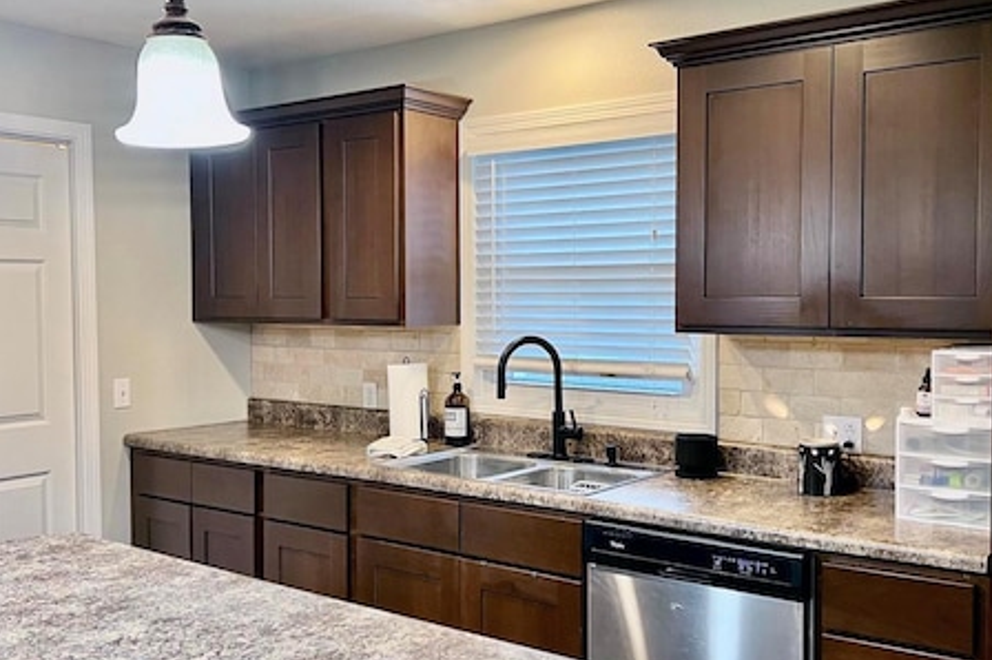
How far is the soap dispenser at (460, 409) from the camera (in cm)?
388.5
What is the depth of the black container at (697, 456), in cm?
320.1
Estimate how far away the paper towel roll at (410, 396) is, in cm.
393.0
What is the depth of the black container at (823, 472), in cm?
292.8
